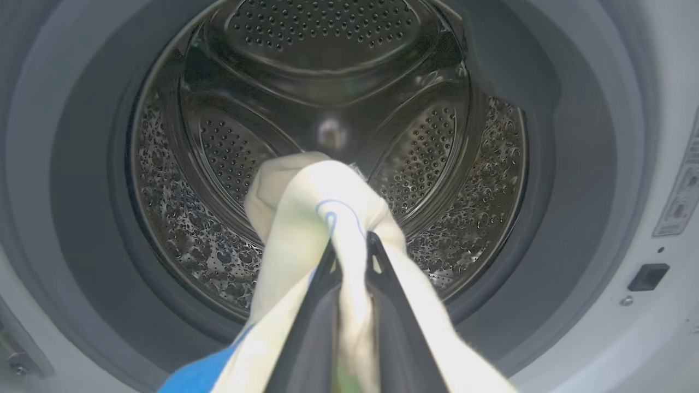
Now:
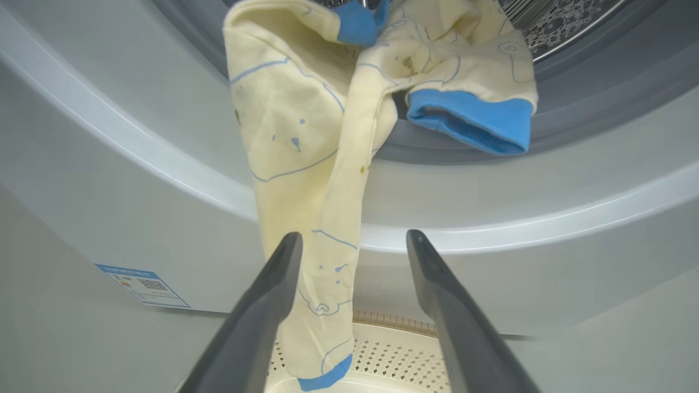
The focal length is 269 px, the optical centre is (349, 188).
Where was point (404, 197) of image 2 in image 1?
out of view
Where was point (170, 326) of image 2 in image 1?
out of view
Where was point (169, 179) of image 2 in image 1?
out of view
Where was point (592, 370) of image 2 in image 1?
out of view
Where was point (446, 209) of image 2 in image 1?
out of view
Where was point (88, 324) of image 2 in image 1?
out of view
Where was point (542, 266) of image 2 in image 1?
out of view
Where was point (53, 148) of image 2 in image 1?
out of view
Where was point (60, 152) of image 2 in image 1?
out of view
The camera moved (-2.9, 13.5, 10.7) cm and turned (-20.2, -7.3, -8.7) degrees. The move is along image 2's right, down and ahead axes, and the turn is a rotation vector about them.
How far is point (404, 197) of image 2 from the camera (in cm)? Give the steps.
Match in image 1: out of view, so can't triangulate
Estimated depth ≈ 18.1 cm
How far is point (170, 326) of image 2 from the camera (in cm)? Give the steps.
Match in image 1: out of view, so can't triangulate
Estimated depth ≈ 35.7 cm
